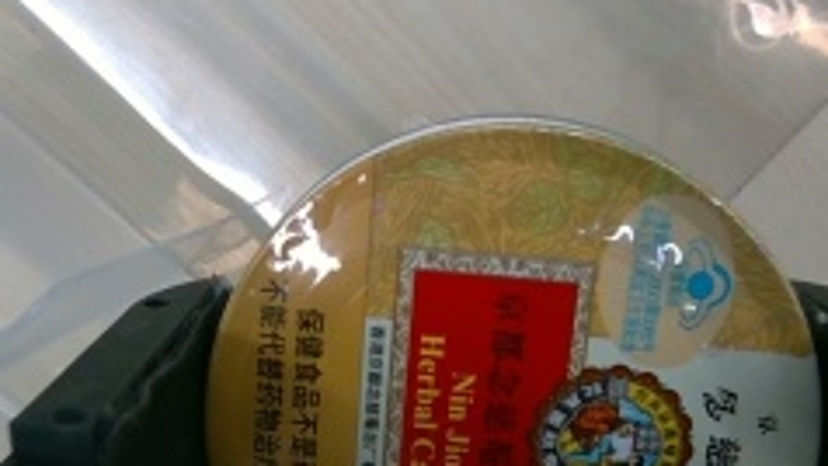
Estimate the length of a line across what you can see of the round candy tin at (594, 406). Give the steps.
True size ≈ 5.7 cm
Edge pixels: (210, 406), (815, 406)
Size in pixels = 815 - 210 = 605 px
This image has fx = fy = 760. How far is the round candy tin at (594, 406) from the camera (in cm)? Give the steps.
Distance from the camera = focal length × true size / size in pixels = 760 × 5.7 / 605 = 7.2 cm
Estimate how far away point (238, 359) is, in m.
0.072
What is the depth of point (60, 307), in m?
0.196
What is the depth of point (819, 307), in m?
0.084
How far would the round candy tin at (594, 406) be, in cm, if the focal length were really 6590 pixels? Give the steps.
Distance from the camera = focal length × true size / size in pixels = 6590 × 5.7 / 605 = 62.1 cm
